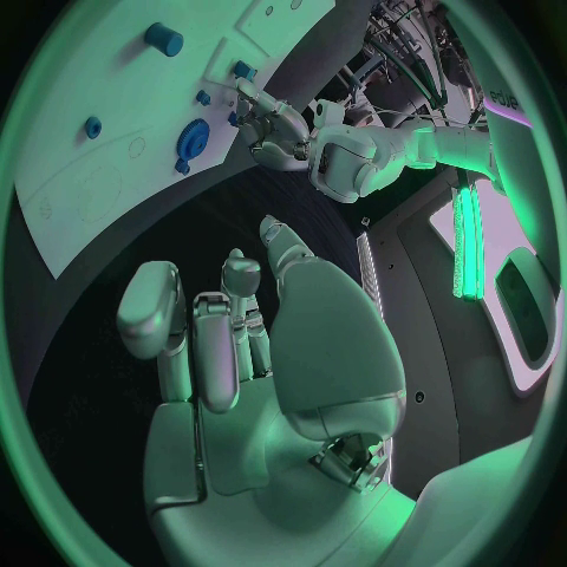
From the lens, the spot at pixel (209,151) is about 0.268 meters away.
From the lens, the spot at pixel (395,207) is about 2.531 meters away.
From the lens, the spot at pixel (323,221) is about 2.100 meters away.
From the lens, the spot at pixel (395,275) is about 1.746 meters away.
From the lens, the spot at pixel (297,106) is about 0.433 meters away.
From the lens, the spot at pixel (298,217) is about 1.604 meters away.
